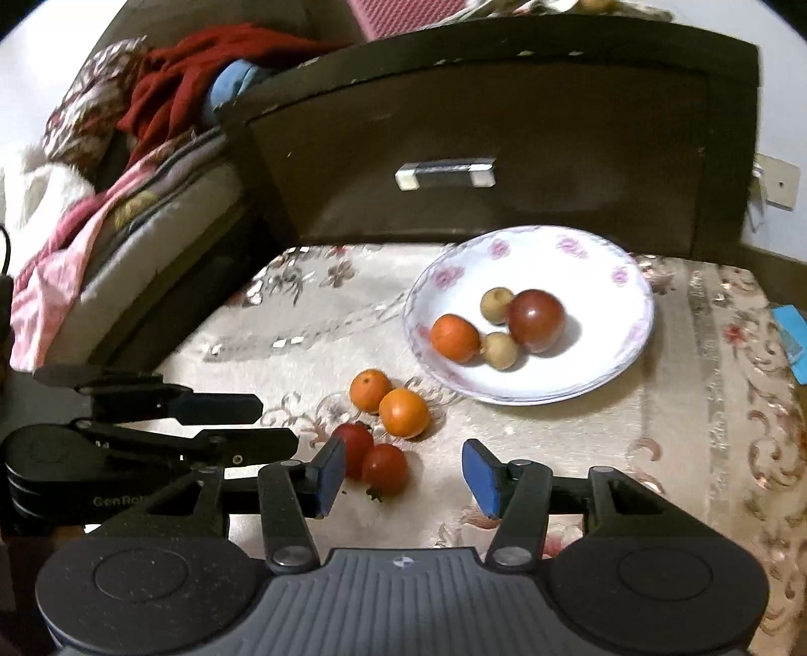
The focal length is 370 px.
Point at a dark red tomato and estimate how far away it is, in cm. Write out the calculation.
Pixel: (385, 470)
Edge pixels: (379, 444), (389, 495)
Apparent size = sqrt((389 - 379)^2 + (495 - 444)^2) = 52 px
Real size ≈ 3.1 cm
Distance = focal length * real size / apparent size = 370 * 3.1 / 52 = 22.1 cm
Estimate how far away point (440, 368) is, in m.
0.245
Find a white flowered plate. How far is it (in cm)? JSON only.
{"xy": [603, 292], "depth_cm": 25.8}
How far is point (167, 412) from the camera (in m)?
0.176
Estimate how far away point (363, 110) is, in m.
0.291
